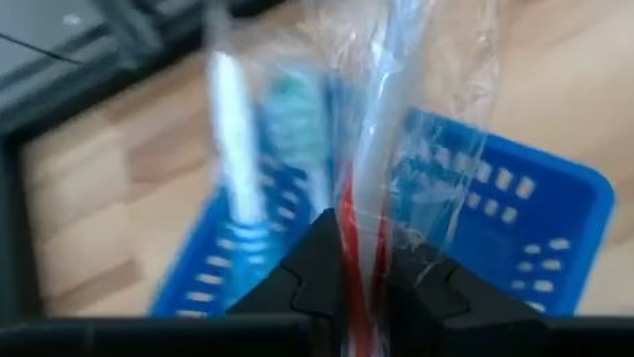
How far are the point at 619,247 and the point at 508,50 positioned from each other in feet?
0.317

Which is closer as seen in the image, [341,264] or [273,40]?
[341,264]

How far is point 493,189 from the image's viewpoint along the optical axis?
156 mm

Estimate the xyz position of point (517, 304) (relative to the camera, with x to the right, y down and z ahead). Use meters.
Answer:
(0.028, 0.018, 0.062)

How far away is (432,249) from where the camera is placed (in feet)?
0.271

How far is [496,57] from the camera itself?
8.04 inches

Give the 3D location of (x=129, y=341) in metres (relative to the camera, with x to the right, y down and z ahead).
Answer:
(-0.015, 0.013, 0.036)

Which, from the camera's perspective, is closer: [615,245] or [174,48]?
[615,245]

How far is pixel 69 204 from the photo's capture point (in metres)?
0.245

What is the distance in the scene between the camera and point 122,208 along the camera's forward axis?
0.772 feet

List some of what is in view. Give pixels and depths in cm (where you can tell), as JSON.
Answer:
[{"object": "blue bin", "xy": [516, 221], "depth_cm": 16.0}, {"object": "clear wrapper", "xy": [387, 59]}]

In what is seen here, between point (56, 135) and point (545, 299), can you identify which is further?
point (56, 135)

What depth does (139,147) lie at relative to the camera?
0.244 metres

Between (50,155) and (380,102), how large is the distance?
220mm

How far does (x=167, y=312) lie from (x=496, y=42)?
7.25 inches

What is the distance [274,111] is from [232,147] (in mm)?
19

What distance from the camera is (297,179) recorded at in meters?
0.150

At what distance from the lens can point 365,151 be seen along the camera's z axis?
0.407 feet
